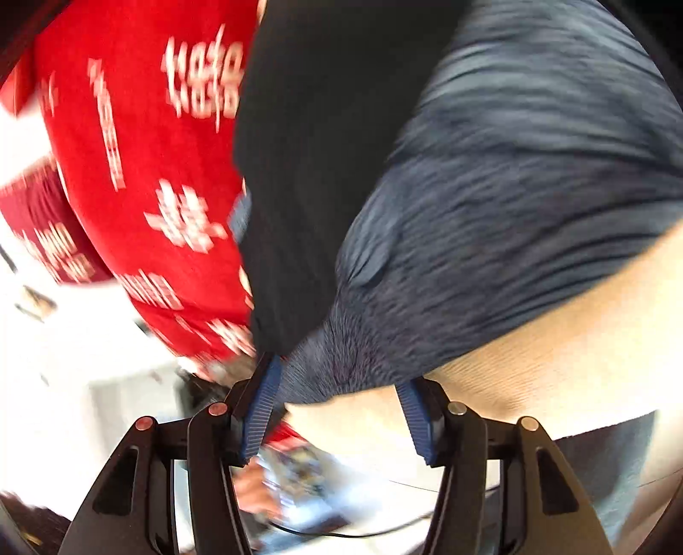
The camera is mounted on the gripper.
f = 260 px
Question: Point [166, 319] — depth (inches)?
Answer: 39.4 inches

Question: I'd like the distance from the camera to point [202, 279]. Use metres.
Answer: 0.767 metres

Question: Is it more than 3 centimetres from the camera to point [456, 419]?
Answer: yes

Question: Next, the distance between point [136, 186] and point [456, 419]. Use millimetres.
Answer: 668 millimetres

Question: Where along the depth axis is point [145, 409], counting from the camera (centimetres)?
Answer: 204.7 centimetres

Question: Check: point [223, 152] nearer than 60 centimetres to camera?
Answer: yes

